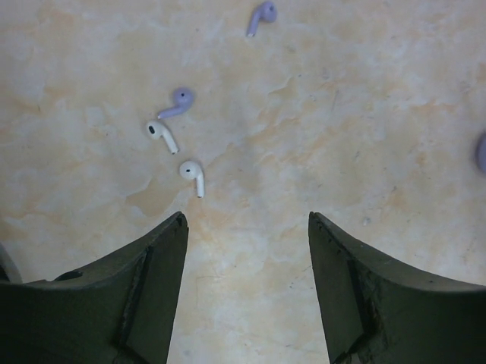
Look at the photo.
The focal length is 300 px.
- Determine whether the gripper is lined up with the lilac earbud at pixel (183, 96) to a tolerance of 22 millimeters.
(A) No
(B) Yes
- A
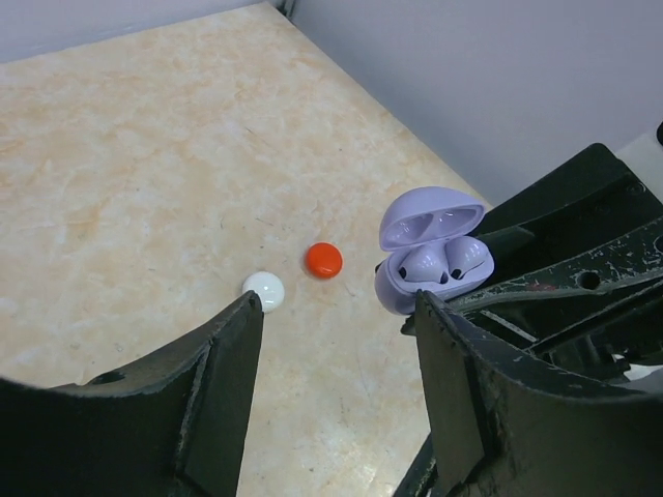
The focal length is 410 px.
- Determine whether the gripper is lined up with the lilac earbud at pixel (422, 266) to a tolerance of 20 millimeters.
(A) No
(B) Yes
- A
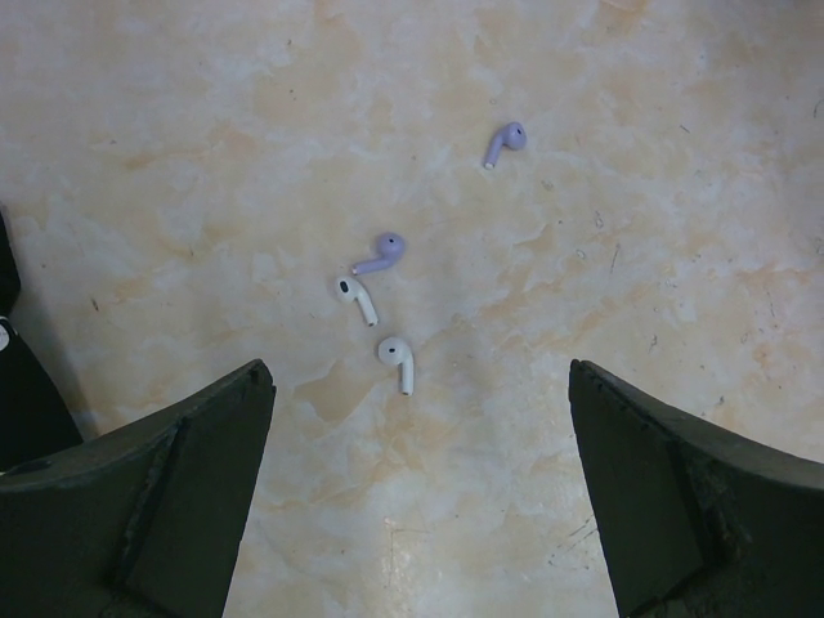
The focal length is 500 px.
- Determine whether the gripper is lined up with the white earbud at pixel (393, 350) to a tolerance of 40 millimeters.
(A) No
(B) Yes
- A
